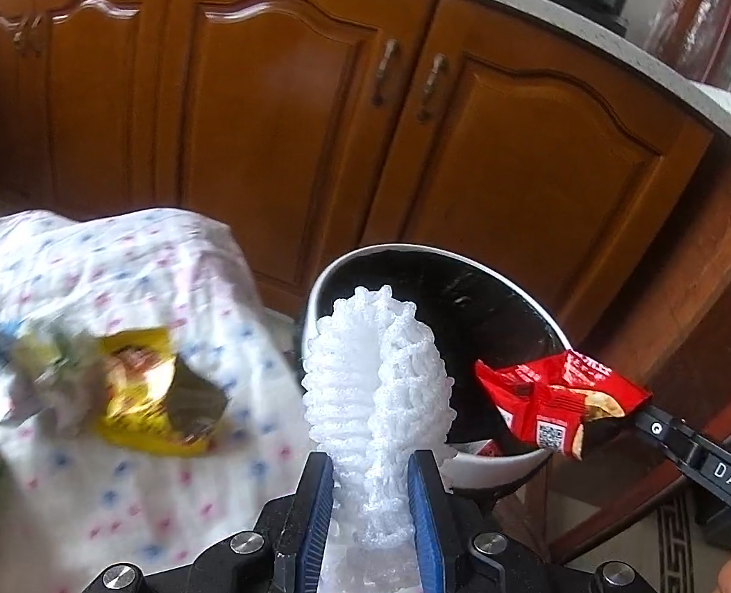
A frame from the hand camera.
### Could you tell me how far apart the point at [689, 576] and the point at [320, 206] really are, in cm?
~119.5 centimetres

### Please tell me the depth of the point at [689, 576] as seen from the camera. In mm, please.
~644 millimetres

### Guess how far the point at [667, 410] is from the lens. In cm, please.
~57.0 centimetres

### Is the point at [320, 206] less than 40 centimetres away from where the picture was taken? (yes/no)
no

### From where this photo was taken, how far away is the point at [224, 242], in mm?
~376 millimetres

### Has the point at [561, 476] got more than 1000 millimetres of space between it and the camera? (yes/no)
no

